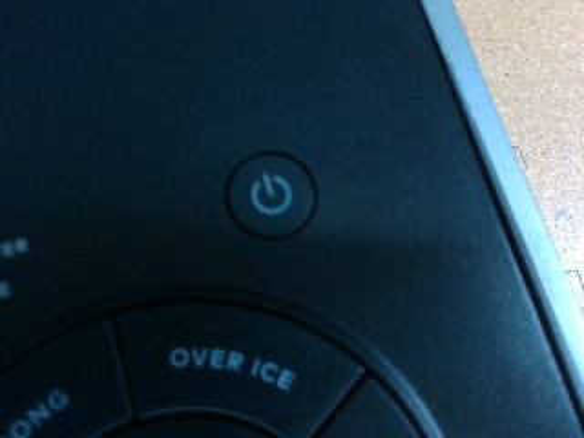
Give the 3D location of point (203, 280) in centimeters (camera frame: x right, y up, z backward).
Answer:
(-1.3, -0.8, -7.2)

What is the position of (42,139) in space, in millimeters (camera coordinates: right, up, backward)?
(-34, 10, -74)

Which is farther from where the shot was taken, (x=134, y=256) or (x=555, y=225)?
(x=555, y=225)

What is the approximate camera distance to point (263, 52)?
0.08m

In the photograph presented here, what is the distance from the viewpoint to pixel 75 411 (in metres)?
0.07

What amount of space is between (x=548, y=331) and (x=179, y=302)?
4.9 cm

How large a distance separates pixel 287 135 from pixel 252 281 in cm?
2.1

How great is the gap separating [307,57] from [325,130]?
11 millimetres

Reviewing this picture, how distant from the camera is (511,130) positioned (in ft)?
1.38

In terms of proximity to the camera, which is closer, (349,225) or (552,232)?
(349,225)

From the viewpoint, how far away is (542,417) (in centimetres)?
7.4

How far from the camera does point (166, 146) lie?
76mm

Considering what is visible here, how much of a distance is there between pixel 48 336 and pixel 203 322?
0.02 meters

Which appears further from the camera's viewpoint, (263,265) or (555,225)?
(555,225)

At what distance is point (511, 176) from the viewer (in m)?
0.08

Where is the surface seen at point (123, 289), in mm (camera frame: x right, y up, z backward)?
(-23, -9, -71)

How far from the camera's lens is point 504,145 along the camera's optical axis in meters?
0.08

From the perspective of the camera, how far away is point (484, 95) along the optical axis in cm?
8.4

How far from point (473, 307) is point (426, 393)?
0.01 m

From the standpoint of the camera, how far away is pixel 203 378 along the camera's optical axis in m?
0.07
